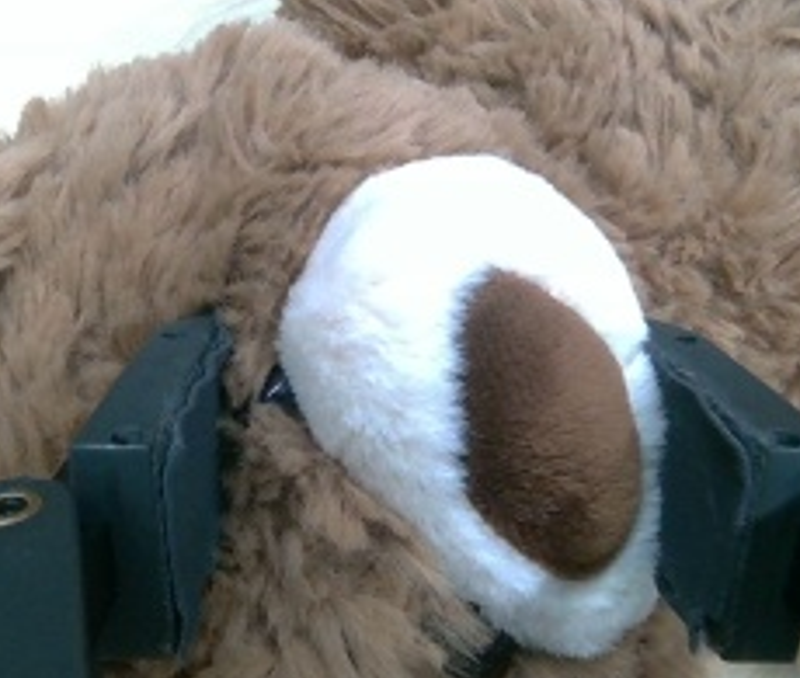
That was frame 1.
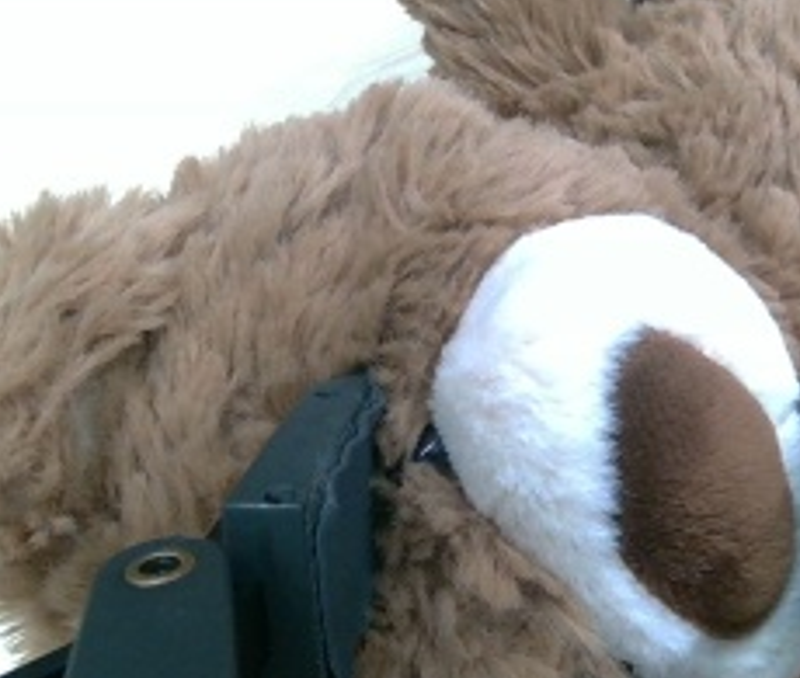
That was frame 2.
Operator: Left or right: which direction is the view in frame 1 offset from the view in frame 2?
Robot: right
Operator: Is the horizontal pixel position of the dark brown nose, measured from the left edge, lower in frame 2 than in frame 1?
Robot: no
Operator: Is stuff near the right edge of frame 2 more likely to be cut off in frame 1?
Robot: no
